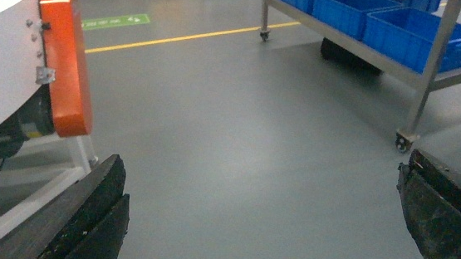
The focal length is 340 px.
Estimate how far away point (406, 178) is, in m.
0.113
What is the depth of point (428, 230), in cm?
9.0
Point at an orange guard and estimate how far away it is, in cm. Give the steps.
Position in the image: (66, 62)
Opposite edges: (48, 65), (86, 61)
Apparent size = √((86 - 48)² + (65 - 61)²) = 38 px
True size ≈ 11.2 cm
Depth = focal length · true size / apparent size = 340 · 11.2 / 38 = 100.2 cm
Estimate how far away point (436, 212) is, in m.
0.085
